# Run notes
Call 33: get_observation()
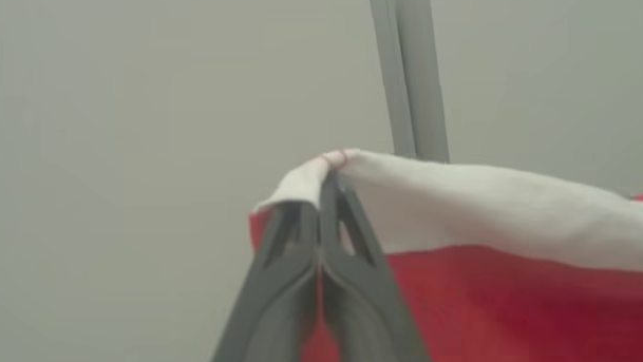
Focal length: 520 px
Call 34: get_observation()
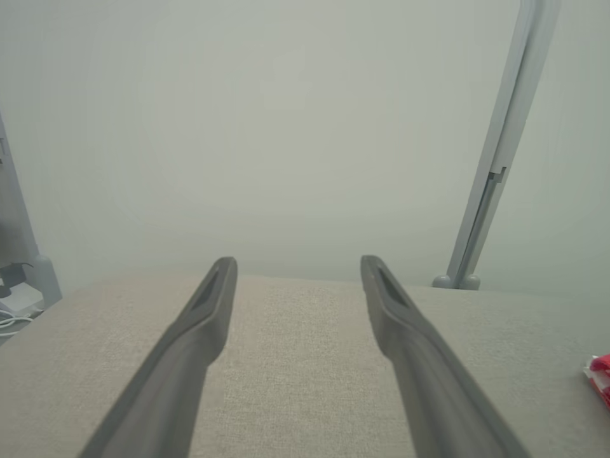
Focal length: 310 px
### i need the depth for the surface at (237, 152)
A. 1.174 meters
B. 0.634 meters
B.

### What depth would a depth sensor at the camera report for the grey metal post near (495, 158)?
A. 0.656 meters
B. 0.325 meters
A.

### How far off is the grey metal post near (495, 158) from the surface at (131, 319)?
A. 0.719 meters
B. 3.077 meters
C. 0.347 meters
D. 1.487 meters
A.

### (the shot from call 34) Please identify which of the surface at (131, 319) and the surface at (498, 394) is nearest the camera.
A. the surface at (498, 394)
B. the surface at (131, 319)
A.

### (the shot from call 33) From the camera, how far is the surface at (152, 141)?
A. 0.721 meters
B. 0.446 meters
B.

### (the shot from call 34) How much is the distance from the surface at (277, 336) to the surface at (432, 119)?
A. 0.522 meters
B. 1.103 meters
A.

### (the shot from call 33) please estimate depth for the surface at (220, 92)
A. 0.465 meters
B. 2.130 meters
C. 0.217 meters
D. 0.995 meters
A.

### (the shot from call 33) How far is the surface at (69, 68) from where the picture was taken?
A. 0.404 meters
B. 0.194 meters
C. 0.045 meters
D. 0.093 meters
A.

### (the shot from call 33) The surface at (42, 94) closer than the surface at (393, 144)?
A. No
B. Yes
B.

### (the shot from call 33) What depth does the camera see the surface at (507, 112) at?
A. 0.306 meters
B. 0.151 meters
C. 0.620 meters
C.

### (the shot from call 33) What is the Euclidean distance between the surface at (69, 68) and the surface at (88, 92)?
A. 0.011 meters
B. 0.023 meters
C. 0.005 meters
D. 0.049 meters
B.

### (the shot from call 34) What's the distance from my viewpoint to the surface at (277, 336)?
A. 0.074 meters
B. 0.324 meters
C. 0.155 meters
B.

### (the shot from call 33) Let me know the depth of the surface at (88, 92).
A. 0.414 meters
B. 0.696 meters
A.

